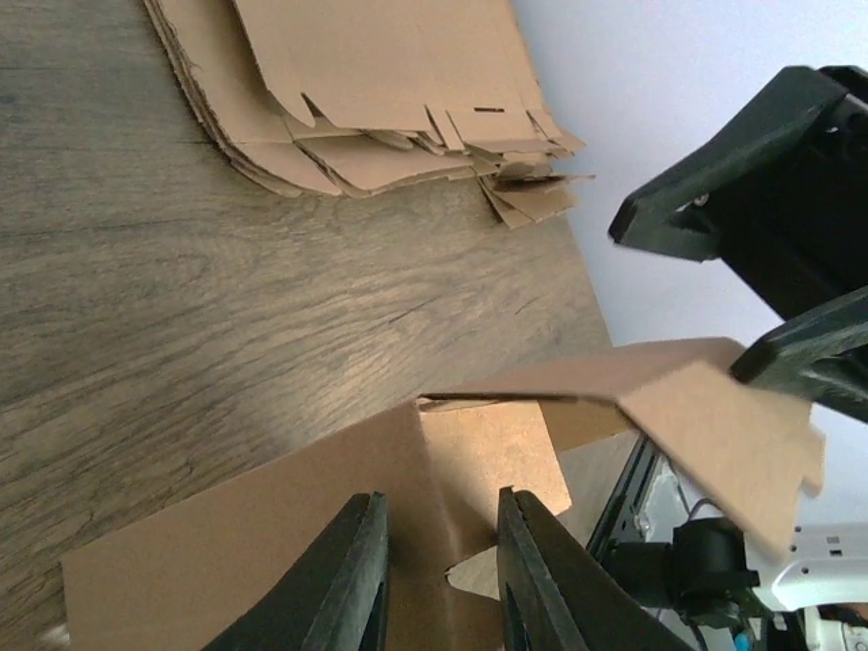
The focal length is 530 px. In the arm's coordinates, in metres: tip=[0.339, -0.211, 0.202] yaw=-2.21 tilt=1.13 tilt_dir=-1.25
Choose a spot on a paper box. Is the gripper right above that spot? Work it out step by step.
Paper box: pixel (172, 577)
Going straight down, the gripper lands at: (442, 523)
Error right in the image ≈ -0.003 m
Error up in the image ≈ -0.011 m
Image right, in the arm's axes = (cos(yaw), sin(yaw)) = (cos(-2.21), sin(-2.21)) = (-0.597, -0.803)
Image up, in the arm's axes = (-sin(yaw), cos(yaw)) = (0.803, -0.597)
Move = error right × image right + error up × image up = -0.003 × (-0.597, -0.803) + (-0.011) × (0.803, -0.597) = (-0.007, 0.009) m
Target = tip + move = (0.339, -0.211) + (-0.007, 0.009) = (0.332, -0.202) m
Distance to move = √((-0.007)² + 0.009²) = 0.011 m
Lined up (within 0.02 m)? 0.011 < 0.02, so yes
